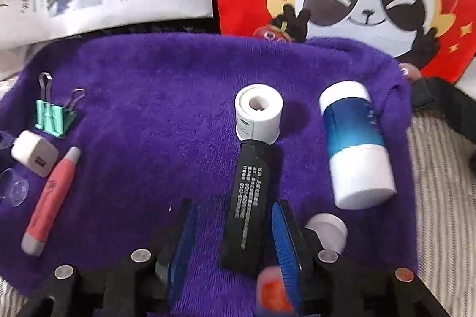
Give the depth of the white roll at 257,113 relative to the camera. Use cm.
15.0cm or so.
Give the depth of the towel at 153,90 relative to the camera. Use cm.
20.3cm or so.
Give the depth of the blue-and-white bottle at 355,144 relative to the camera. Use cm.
13.1cm or so.
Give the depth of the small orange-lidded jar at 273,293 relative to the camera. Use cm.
10.8cm or so.
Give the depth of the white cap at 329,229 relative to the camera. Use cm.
11.8cm or so.
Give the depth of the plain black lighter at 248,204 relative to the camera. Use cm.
14.0cm or so.
